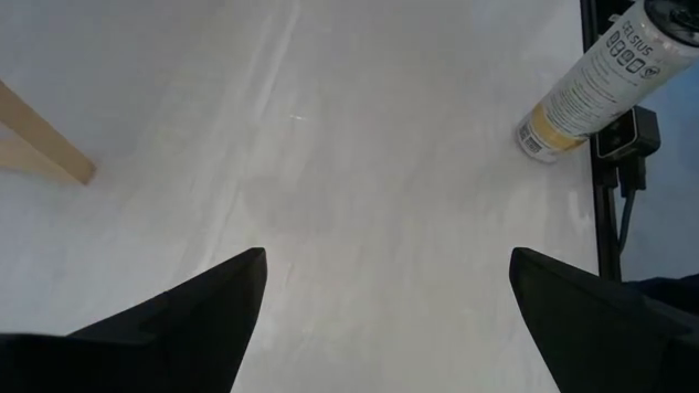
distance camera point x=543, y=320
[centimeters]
8.8 cm
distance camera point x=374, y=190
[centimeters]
32.7 cm
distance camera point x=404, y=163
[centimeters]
34.2 cm
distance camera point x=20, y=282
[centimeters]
26.1 cm
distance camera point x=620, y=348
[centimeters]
6.5 cm
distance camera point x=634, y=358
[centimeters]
6.2 cm
